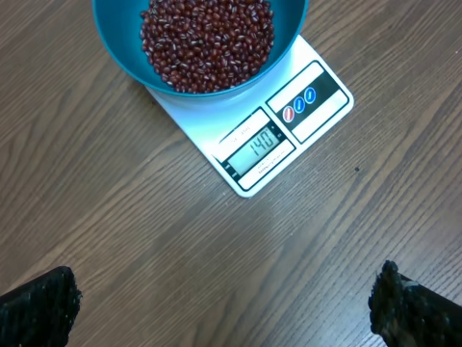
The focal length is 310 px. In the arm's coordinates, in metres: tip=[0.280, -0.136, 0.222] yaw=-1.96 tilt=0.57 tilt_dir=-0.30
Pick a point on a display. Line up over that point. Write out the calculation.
Display: at (262, 144)
Spot straight below the gripper: (240, 231)
Gap right in the image ≈ 0.021 m
Gap up in the image ≈ 0.088 m
Image right, in the arm's axes = (cos(yaw), sin(yaw)) = (cos(-1.96), sin(-1.96)) = (-0.379, -0.925)
Image up, in the arm's axes = (-sin(yaw), cos(yaw)) = (0.925, -0.379)
Move = gap right * image right + gap up * image up = 0.021 * (-0.379, -0.925) + 0.088 * (0.925, -0.379) = (0.073, -0.053) m
Goal = tip + move = (0.280, -0.136) + (0.073, -0.053) = (0.353, -0.189) m
Length of the move = sqrt(0.073^2 + (-0.053)^2) = 0.090 m
Lined up to begin with (within 0.02 m)? 0.090 >= 0.02, so no
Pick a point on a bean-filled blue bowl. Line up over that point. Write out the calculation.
Bean-filled blue bowl: at (118, 19)
Spot straight below the gripper: (240, 231)
Gap right in the image ≈ -0.104 m
Gap up in the image ≈ 0.183 m
Image right, in the arm's axes = (cos(yaw), sin(yaw)) = (cos(-1.96), sin(-1.96)) = (-0.379, -0.925)
Image up, in the arm's axes = (-sin(yaw), cos(yaw)) = (0.925, -0.379)
Move = gap right * image right + gap up * image up = -0.104 * (-0.379, -0.925) + 0.183 * (0.925, -0.379) = (0.209, 0.027) m
Goal = tip + move = (0.280, -0.136) + (0.209, 0.027) = (0.489, -0.109) m
Length of the move = sqrt(0.209^2 + 0.027^2) = 0.211 m
Lined up to begin with (within 0.02 m)? 0.211 >= 0.02, so no
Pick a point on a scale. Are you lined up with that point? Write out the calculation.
Scale: at (251, 126)
Spot straight below the gripper: (240, 231)
Gap right in the image ≈ 0.010 m
Gap up in the image ≈ 0.104 m
Image right, in the arm's axes = (cos(yaw), sin(yaw)) = (cos(-1.96), sin(-1.96)) = (-0.379, -0.925)
Image up, in the arm's axes = (-sin(yaw), cos(yaw)) = (0.925, -0.379)
Move = gap right * image right + gap up * image up = 0.010 * (-0.379, -0.925) + 0.104 * (0.925, -0.379) = (0.092, -0.049) m
Goal = tip + move = (0.280, -0.136) + (0.092, -0.049) = (0.372, -0.185) m
Length of the move = sqrt(0.092^2 + (-0.049)^2) = 0.104 m
Lined up (within 0.02 m)? 0.104 >= 0.02, so no
